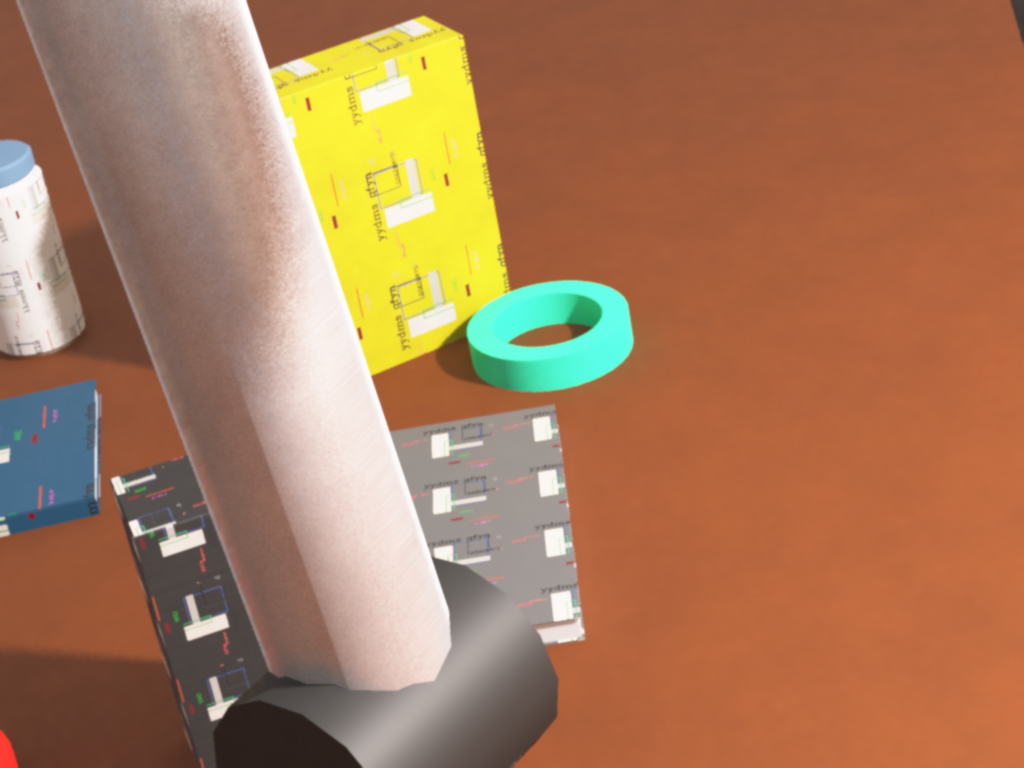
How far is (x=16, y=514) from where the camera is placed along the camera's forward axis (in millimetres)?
1408

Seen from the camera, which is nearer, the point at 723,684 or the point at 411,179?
the point at 723,684

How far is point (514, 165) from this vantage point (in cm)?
179.1

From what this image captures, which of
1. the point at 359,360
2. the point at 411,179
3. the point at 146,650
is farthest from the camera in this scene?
the point at 411,179

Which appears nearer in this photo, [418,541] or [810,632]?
[418,541]

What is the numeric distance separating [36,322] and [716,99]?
0.60 m

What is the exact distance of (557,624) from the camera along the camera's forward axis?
121.0cm

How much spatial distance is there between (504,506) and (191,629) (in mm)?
274

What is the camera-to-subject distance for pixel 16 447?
1.49 meters

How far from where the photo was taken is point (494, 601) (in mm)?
922

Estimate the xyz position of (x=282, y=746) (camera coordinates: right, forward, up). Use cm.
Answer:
(-9.2, 88.1, -14.5)

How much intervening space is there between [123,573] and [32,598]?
57 mm

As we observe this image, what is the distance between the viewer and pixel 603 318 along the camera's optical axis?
1.49 metres

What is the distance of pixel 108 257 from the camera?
1764 mm

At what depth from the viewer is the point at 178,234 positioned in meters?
0.79

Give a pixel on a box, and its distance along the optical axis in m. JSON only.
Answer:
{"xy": [398, 184], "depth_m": 1.473}

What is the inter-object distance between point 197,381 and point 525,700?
0.20m

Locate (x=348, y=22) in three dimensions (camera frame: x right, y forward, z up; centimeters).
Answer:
(-16.0, 215.7, 35.4)
